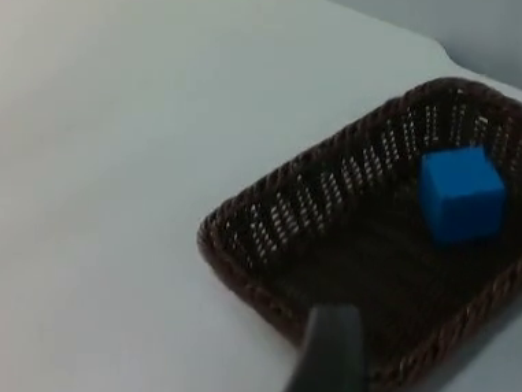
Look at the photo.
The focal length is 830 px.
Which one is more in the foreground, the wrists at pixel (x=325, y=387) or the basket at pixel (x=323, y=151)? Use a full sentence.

Of the wrists at pixel (x=325, y=387) and the basket at pixel (x=323, y=151), nearest the camera position is the wrists.

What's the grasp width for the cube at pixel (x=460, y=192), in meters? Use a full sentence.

Measured across, the cube at pixel (x=460, y=192) comes to 0.068 metres.

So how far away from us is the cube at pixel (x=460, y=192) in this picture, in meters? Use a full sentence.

In this image, the depth of the cube at pixel (x=460, y=192) is roughly 0.606 metres.

